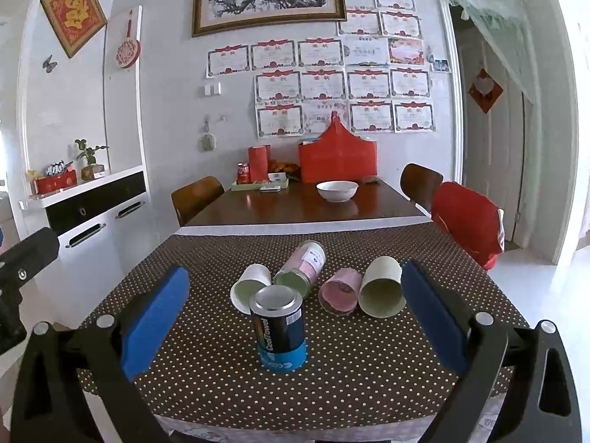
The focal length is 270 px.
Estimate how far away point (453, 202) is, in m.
0.842
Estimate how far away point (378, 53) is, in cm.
140.9
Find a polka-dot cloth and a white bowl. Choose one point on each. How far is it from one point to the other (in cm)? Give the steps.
Polka-dot cloth: pixel (368, 371), depth ≈ 28.2 cm
White bowl: pixel (330, 194), depth ≈ 102.9 cm
Difference across the image ≈ 22.5 cm
Depth difference = 102.9 - 28.2 = 74.7 cm
Straight-line distance = √(difference across the image² + depth difference²) = √(22.5² + 74.7²) = 78.0 cm
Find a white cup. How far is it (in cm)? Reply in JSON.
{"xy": [256, 276], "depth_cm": 43.3}
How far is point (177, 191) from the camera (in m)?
1.096
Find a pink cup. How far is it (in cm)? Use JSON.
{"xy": [337, 295], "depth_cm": 42.8}
